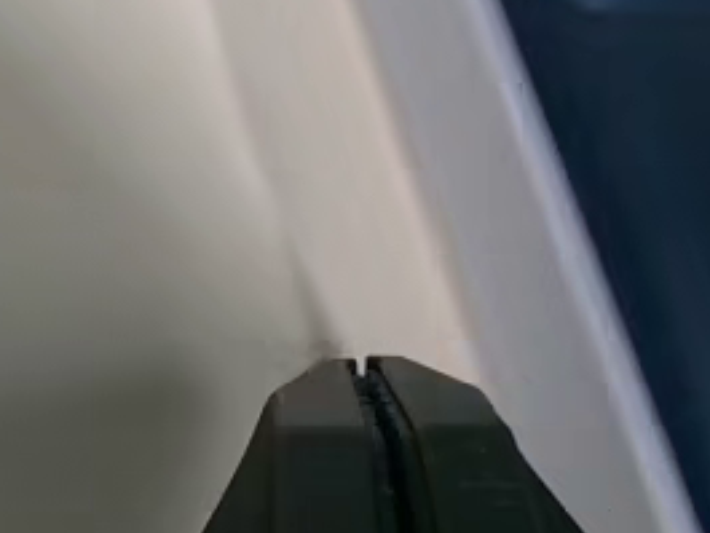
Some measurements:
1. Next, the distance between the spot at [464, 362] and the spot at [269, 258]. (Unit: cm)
About 2.6 cm apart.
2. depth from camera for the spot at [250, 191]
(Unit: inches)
4.4 in from the camera.
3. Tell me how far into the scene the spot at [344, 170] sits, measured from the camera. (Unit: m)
0.121 m.
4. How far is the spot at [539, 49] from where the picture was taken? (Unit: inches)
The depth is 4.6 in.
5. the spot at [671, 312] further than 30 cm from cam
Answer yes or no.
No.
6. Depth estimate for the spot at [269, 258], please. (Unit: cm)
11.0 cm or so.
